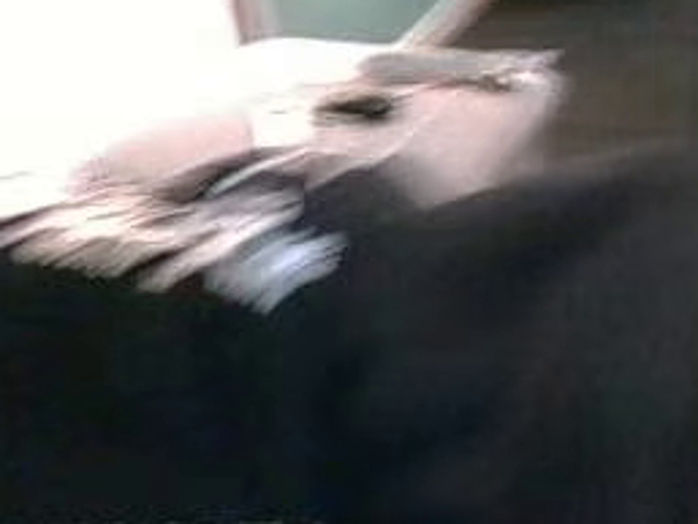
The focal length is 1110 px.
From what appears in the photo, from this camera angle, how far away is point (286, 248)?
4.04 inches

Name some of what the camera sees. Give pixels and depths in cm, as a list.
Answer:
- black garment (530,446): 8.3 cm

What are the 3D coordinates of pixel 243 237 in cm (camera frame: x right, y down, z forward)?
(-1.1, -0.2, 10.4)

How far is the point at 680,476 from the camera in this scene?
0.261 ft

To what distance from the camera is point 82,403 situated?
0.106 m

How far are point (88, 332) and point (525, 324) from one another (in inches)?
1.69

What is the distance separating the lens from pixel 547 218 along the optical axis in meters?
0.094

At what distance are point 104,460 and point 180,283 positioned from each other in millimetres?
19

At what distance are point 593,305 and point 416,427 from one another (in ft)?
0.058

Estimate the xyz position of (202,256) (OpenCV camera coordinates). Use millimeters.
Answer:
(-14, -1, 104)

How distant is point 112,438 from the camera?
0.105m

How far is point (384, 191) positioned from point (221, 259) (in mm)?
17

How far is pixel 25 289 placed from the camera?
10.6 cm

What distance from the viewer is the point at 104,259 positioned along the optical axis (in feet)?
0.347

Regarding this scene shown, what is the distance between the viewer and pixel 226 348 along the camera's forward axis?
10.2 centimetres
